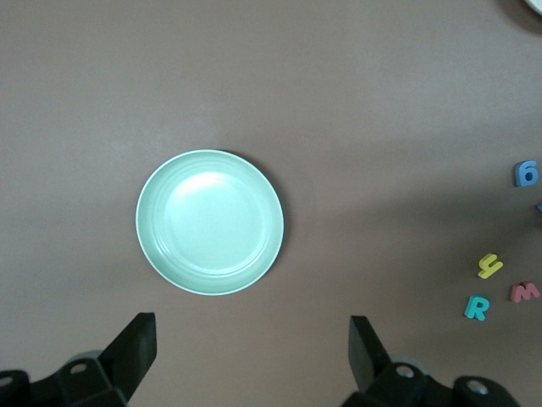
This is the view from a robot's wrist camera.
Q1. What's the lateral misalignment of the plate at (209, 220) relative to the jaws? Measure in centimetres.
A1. left 8.0 cm

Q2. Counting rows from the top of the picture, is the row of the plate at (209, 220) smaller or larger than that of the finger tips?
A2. smaller

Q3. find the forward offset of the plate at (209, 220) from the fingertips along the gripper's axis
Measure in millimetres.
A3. 298 mm

